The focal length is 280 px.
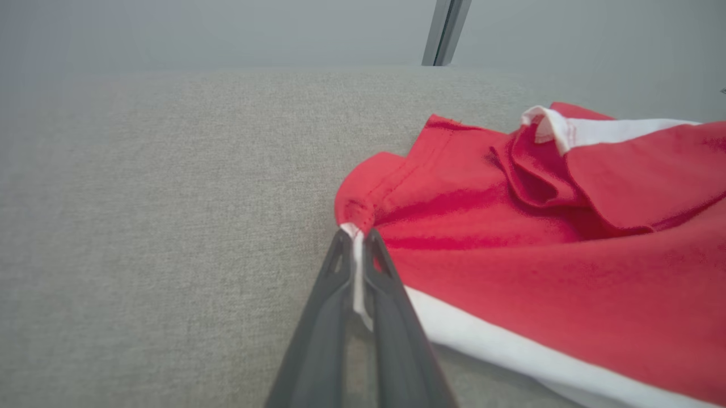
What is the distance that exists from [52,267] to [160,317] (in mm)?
58

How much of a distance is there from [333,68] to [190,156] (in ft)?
0.505

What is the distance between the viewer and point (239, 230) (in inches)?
5.09

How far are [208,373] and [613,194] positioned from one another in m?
0.199

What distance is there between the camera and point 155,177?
0.147 m

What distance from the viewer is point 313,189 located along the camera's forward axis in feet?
0.484

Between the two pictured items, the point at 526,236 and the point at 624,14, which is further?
the point at 624,14

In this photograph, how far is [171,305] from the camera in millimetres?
106

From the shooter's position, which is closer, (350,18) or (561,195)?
(561,195)

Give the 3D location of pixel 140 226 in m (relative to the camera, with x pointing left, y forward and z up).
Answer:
(0.103, 0.127, -0.004)

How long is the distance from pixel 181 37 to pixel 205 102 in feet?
1.156

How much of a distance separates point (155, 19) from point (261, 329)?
1.756 ft

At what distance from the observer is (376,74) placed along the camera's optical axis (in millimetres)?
251

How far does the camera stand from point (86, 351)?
95 mm

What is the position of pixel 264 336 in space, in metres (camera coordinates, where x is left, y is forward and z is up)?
(0.036, 0.102, -0.044)

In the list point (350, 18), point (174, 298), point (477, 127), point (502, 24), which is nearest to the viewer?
point (174, 298)

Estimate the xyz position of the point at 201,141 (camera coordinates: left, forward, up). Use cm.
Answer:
(9.9, 16.8, 4.6)

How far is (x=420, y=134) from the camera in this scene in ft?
0.583

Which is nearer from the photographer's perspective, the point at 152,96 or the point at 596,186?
the point at 596,186

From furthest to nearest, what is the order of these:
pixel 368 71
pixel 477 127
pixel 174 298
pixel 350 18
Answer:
pixel 350 18 → pixel 368 71 → pixel 477 127 → pixel 174 298

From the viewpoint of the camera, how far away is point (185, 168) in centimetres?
15.3

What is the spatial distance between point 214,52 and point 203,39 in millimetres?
23

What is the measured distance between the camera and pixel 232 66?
0.478 m
